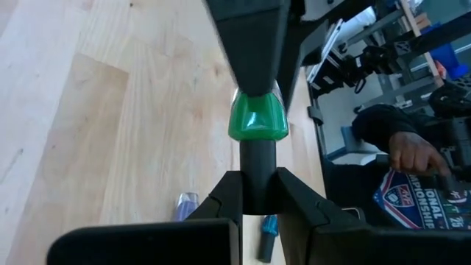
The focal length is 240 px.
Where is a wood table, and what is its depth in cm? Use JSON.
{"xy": [110, 126], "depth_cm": 21.6}
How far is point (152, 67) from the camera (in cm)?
26.8
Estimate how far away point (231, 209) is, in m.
0.066
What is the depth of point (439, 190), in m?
0.556
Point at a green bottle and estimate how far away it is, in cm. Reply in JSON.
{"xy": [257, 117], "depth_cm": 10.0}
